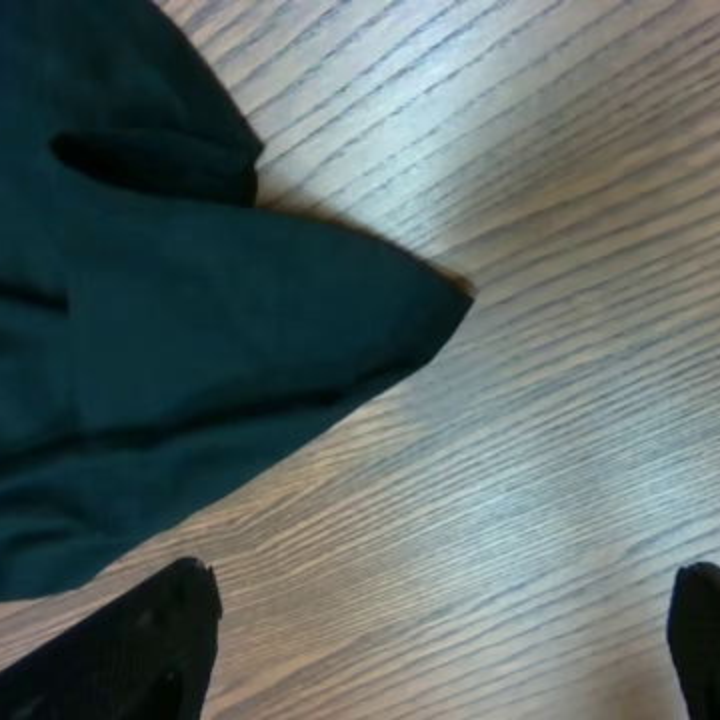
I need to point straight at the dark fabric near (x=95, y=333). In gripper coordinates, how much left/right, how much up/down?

Left 15.4 cm; down 3.7 cm

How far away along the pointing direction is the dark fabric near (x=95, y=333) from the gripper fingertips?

Approximately 19.0 cm

